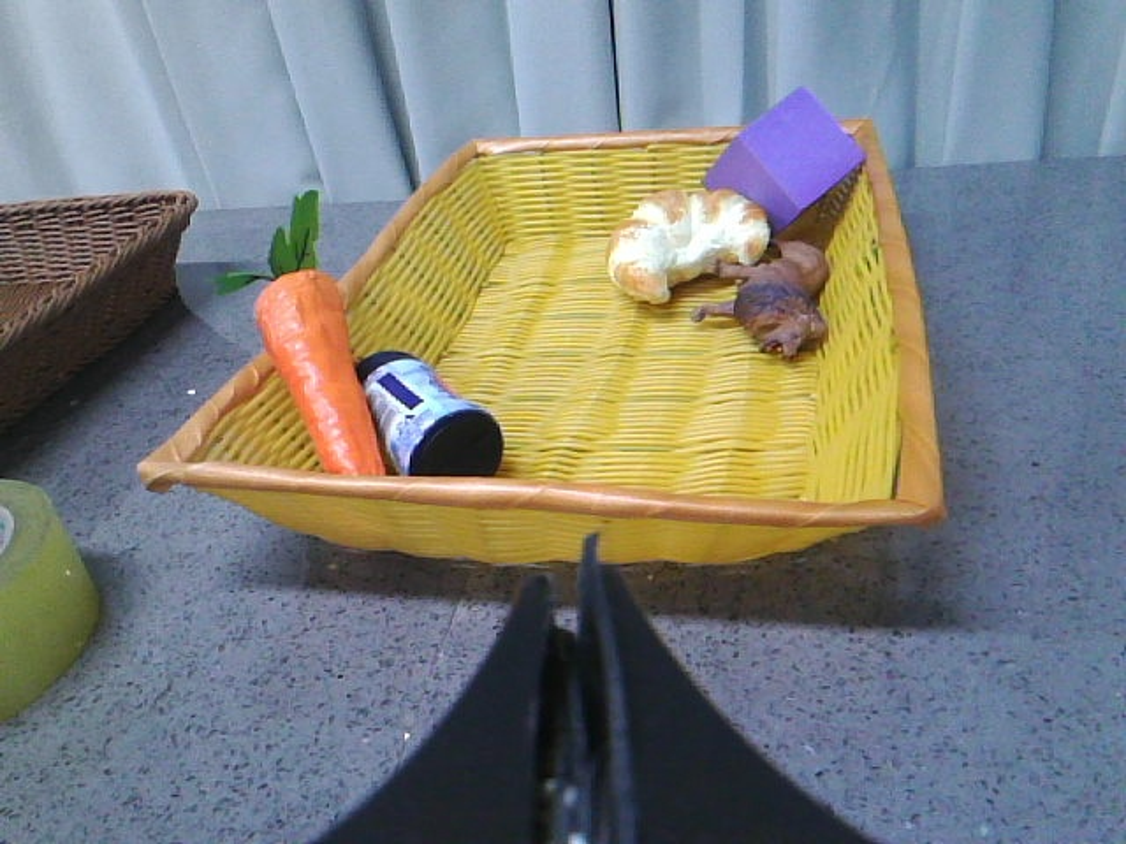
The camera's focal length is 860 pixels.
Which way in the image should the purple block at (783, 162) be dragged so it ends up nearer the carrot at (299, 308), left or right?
left
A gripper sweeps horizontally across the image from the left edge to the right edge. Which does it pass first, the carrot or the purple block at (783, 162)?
the carrot
